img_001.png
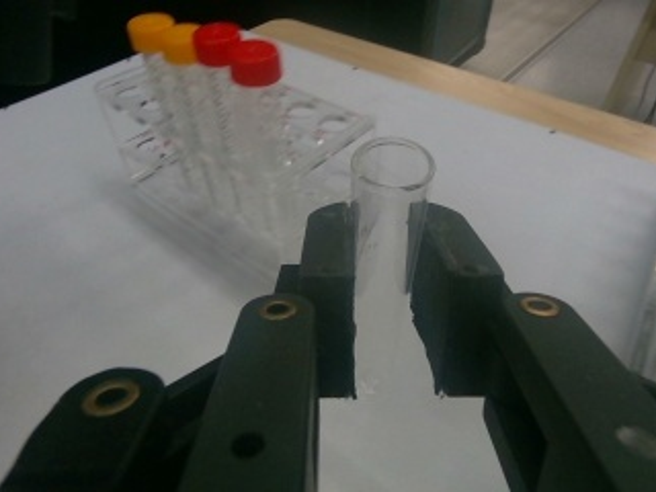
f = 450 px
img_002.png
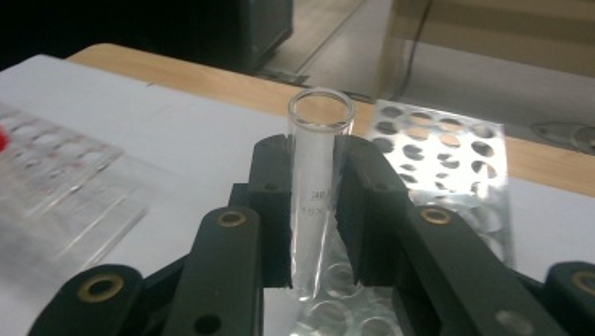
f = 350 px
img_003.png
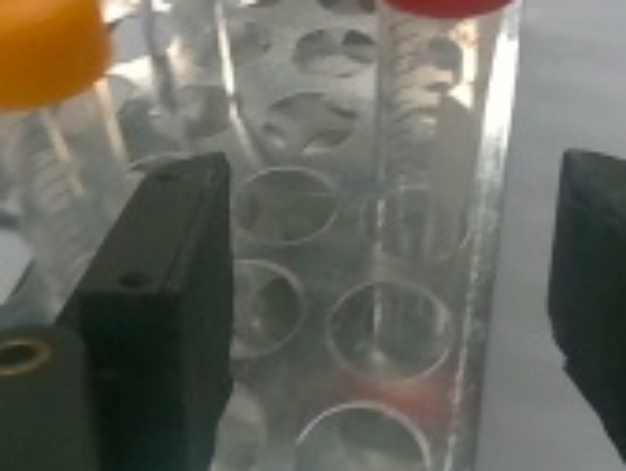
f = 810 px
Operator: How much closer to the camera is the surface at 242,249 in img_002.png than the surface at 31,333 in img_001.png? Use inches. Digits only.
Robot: 7.0
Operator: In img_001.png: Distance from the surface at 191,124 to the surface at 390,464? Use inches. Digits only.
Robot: 7.5
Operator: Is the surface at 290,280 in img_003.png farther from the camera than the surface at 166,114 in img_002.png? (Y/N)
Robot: N
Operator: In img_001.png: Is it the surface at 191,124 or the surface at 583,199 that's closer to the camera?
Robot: surface at 191,124
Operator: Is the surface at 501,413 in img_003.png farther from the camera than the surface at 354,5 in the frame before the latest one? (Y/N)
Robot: N
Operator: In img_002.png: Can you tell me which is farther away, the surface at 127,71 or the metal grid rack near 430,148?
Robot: surface at 127,71
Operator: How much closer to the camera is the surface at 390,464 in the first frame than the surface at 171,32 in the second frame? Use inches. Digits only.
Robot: 47.9
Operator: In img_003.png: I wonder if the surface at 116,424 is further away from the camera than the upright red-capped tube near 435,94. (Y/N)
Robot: N
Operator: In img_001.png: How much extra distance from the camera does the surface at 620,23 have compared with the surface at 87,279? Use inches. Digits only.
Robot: 81.1
